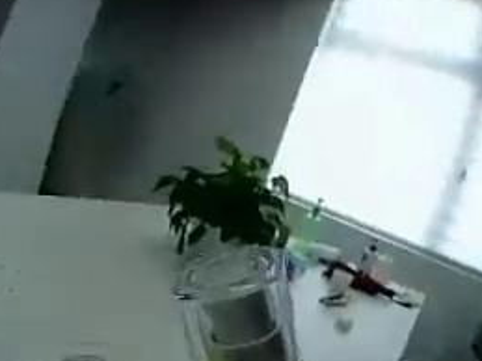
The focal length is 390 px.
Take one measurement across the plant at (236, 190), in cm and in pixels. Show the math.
Actual span: about 37.3 cm
Endpoints: (168, 195), (287, 188)
Span in the image = sqrt((287 - 168)^2 + (195 - 188)^2) = 119 px
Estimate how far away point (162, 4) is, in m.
3.135
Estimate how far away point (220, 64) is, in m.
2.863
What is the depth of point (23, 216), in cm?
93.1
